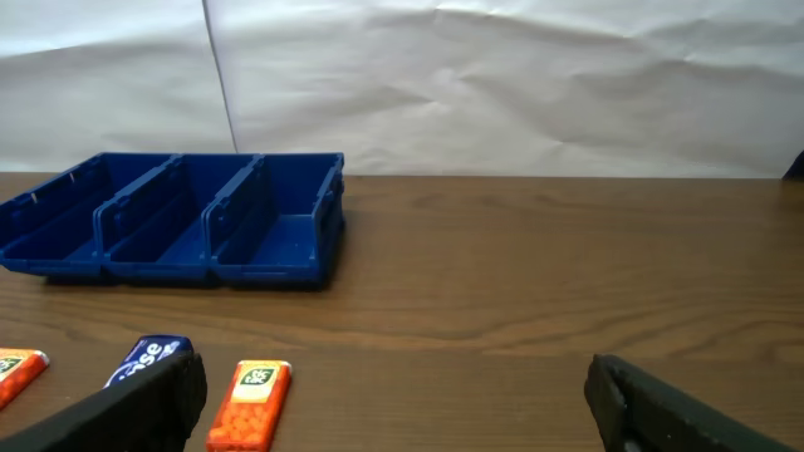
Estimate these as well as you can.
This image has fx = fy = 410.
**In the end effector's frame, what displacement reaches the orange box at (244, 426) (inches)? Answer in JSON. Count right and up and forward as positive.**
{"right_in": -3.8, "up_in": -5.9, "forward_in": 3.4}

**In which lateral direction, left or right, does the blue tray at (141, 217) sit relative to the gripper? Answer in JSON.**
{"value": "left"}

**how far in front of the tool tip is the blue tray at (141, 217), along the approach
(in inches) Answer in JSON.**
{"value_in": 11.1}

